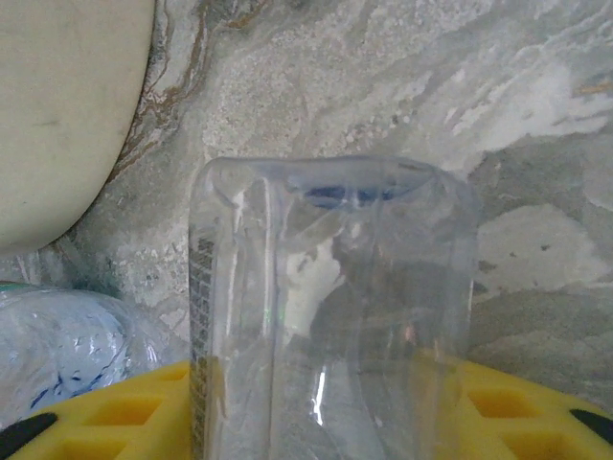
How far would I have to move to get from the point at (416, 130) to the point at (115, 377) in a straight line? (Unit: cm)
About 11.5 centimeters.
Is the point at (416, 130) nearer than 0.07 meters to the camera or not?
Nope
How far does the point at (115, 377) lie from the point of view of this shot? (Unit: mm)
Roughly 117 millimeters.
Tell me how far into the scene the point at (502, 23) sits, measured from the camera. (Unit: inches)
Maybe 3.3 inches.
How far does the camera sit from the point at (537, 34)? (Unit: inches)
About 3.2 inches from the camera.
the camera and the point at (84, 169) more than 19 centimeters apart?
Nope
